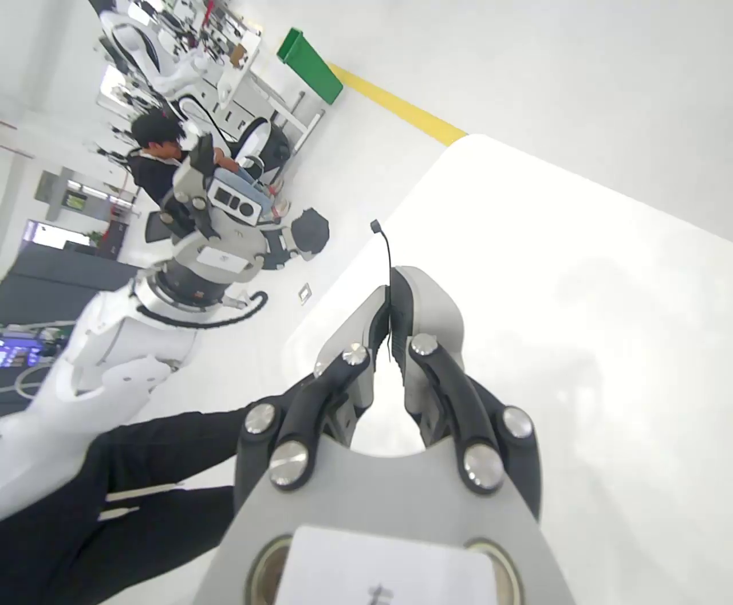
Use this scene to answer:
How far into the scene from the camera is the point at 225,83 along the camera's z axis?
2.061 metres

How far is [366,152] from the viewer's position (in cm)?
176.6

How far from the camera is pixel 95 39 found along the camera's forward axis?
4.073 metres

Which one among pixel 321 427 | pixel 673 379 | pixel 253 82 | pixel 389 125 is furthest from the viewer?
pixel 253 82

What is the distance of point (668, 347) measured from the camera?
0.744 feet

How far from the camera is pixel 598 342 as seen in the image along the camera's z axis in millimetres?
256

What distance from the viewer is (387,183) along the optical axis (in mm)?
1545

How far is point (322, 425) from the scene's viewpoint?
6.7 centimetres

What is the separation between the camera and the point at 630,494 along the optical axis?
21.7 cm

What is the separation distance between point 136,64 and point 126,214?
4.399 metres

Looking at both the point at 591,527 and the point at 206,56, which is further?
the point at 206,56

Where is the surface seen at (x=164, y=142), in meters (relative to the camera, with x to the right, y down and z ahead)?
(-1.351, -0.843, 1.539)

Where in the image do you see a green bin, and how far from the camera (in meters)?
[310,74], 2.053 meters

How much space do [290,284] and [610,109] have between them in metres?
1.927

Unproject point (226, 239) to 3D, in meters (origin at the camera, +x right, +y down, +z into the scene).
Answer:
(-0.150, -0.041, 0.236)

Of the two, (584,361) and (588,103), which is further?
(588,103)

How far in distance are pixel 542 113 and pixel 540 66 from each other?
260 mm

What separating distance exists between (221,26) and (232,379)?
5920mm
